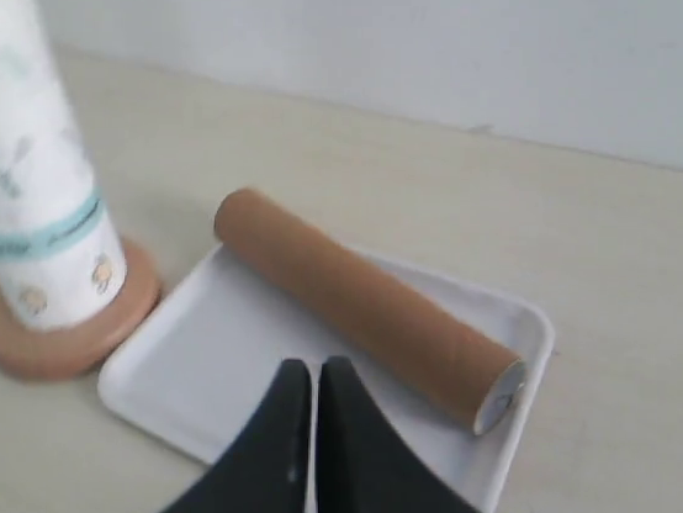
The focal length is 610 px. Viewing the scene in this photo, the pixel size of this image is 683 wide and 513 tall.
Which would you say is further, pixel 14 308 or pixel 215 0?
pixel 215 0

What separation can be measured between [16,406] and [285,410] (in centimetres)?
39.6

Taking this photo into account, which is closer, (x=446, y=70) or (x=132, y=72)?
(x=446, y=70)

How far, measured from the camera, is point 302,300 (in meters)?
0.435

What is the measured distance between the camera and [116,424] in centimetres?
40.2

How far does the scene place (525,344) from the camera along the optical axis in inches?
16.74

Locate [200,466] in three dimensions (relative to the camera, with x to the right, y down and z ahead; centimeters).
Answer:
(-8.7, 12.9, 37.5)

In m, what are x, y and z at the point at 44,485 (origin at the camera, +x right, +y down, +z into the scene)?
(-0.181, 0.139, 0.372)

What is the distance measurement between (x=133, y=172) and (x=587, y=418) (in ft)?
1.577

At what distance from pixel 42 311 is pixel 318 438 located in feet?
1.235

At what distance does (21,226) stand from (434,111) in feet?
1.353

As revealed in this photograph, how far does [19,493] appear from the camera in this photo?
1.210ft

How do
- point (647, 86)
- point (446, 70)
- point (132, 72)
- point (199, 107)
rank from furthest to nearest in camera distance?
point (132, 72)
point (199, 107)
point (446, 70)
point (647, 86)

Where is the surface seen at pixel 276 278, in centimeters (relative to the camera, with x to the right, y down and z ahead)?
(-4.8, 1.6, 44.7)

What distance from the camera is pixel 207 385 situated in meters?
0.420

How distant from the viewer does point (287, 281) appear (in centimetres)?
43.9

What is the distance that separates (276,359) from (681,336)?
279 millimetres

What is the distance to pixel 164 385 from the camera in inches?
16.61

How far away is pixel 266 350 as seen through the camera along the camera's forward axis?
1.440ft

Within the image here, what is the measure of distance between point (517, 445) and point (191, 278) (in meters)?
0.268

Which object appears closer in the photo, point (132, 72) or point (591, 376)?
point (591, 376)

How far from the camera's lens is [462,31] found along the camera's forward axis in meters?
0.561

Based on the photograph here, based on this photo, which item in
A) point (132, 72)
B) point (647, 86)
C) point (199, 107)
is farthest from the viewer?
point (132, 72)
